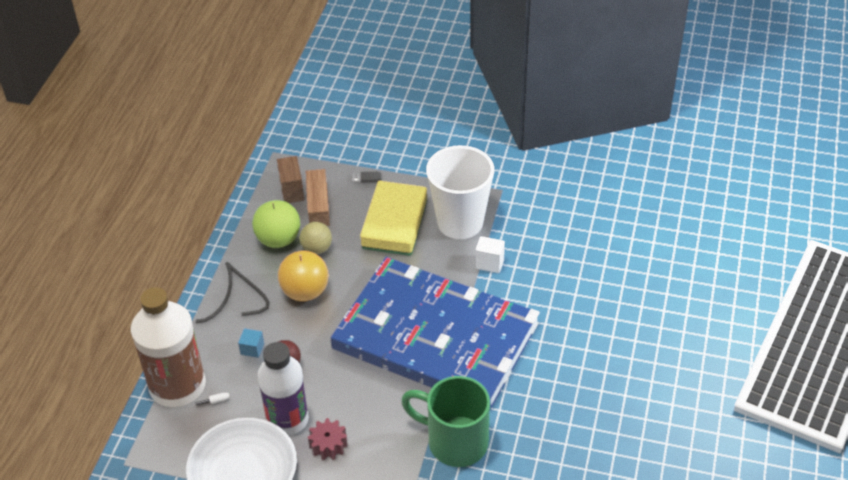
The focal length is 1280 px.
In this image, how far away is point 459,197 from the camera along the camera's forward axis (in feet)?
5.442

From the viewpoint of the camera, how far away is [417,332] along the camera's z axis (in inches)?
62.99

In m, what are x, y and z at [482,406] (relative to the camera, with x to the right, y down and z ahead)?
(0.068, 0.194, 1.492)

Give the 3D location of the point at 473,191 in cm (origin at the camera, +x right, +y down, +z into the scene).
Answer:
(6.4, -6.2, 165.3)

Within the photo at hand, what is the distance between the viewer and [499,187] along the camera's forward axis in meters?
1.801

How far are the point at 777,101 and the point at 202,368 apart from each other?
3.089 feet

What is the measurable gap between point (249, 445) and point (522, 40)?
642mm

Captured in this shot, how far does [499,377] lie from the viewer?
5.088ft

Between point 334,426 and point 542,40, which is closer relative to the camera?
point 334,426

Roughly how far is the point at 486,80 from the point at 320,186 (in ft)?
1.134

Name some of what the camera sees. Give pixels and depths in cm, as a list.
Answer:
- book [434,328]: 160.4 cm
- mug [454,409]: 152.4 cm

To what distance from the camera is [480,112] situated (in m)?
1.908

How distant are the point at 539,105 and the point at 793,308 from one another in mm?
445

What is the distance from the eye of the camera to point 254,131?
305.6cm

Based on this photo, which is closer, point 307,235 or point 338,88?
point 307,235

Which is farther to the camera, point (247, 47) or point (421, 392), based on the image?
point (247, 47)

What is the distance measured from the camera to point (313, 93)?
1944 mm

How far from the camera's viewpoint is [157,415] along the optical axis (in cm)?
155.0
